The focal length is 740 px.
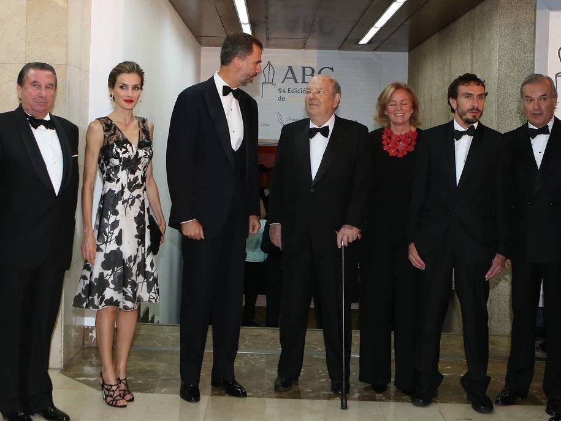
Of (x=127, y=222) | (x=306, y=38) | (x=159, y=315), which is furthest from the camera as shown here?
(x=306, y=38)

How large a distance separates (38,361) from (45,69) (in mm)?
1456

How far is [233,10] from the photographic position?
796cm

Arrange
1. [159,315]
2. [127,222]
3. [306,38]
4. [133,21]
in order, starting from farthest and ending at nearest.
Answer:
[306,38] > [159,315] > [133,21] > [127,222]

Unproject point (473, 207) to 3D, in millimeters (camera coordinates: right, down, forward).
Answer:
(1045, -15, 4029)

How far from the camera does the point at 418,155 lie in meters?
4.16

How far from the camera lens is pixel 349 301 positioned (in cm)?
427

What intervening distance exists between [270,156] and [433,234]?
300 inches

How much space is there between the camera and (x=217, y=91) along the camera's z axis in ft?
13.5

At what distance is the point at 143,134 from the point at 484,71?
407 centimetres

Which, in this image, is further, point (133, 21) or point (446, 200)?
point (133, 21)

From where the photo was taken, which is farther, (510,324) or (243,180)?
(510,324)

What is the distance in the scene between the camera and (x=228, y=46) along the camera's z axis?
4.10m

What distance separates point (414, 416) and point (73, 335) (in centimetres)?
237

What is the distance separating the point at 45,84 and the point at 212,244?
1232mm

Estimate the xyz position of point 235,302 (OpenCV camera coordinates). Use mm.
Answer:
(-261, 526, 4228)

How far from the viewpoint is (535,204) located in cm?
411

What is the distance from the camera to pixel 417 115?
14.3 feet

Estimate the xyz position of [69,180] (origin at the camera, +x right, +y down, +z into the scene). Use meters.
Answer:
(-1.05, -0.15, 3.64)

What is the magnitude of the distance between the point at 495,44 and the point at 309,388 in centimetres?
375

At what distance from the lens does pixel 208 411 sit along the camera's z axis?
157 inches

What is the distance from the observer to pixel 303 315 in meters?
4.33

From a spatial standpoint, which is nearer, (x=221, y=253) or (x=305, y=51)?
(x=221, y=253)
